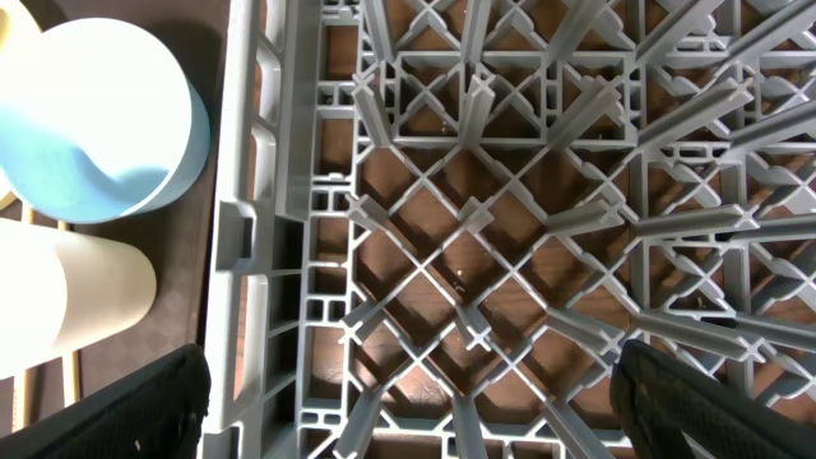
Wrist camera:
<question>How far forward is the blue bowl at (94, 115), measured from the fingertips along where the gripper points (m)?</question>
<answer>0.208 meters</answer>
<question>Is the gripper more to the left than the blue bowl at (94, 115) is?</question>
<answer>No</answer>
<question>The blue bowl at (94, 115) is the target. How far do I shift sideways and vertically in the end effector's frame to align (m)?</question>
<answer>Left 0.209 meters; up 0.025 meters</answer>
